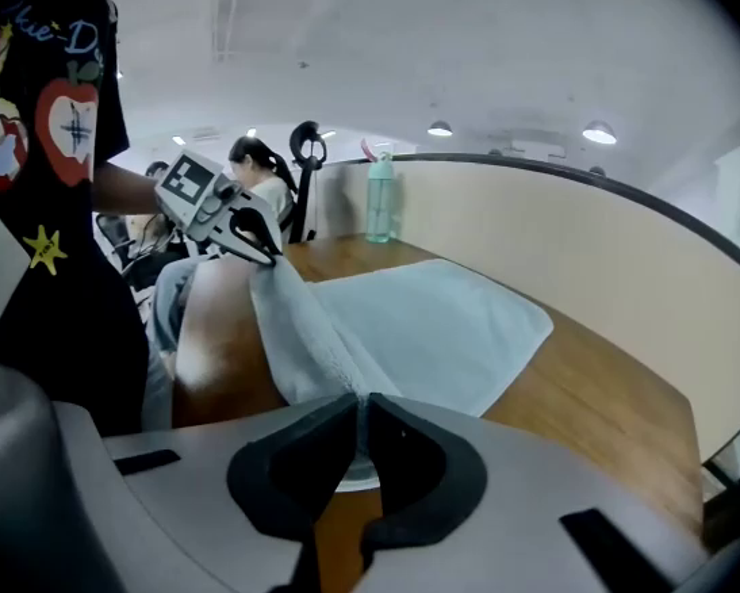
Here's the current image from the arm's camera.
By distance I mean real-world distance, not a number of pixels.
Input: How far is point 319,134 located from point 502,420?
Output: 95.3 cm
Input: Depth reading at point 184,202?
Output: 17.9 cm
Input: does point 502,420 sit closer to the lens than point 410,326 does
True or false?
Output: true
Input: Could you check which is nearer to the camera, point 259,201 or point 399,249?
Output: point 259,201
